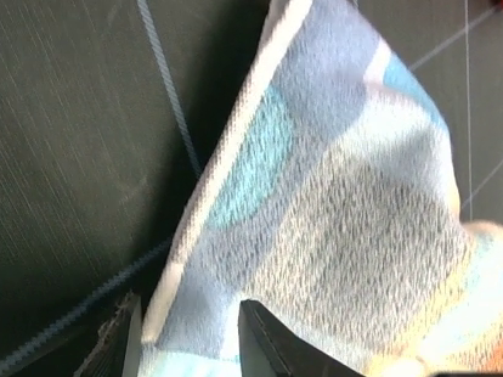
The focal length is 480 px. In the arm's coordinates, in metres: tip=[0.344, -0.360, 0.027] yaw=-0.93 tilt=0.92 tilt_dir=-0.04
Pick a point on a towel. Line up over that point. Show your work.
Towel: pixel (322, 214)
Going straight down, the gripper lands at: (184, 308)
Offset right in the image ≈ 0.045 m
Offset up in the image ≈ 0.028 m
Image right, in the arm's axes = (cos(yaw), sin(yaw)) = (cos(-0.93), sin(-0.93)) = (0.598, -0.802)
Image up, in the arm's axes = (-sin(yaw), cos(yaw)) = (0.802, 0.598)
Move = offset right * image right + offset up * image up = 0.045 * (0.598, -0.802) + 0.028 * (0.802, 0.598) = (0.049, -0.019) m
Target = tip + move = (0.344, -0.360) + (0.049, -0.019) = (0.393, -0.379) m
Length of the move = sqrt(0.049^2 + (-0.019)^2) = 0.053 m
Lined up before moving (within 0.02 m)? 0.053 >= 0.02, so no
